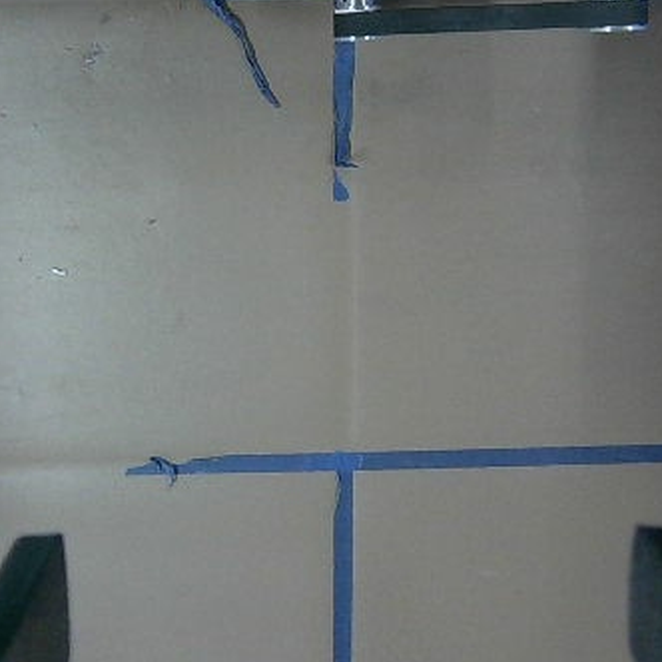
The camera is 44cm above the work surface.
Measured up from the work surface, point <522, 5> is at 7cm.
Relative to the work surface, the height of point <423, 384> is 0cm.
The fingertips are 30cm off the work surface.
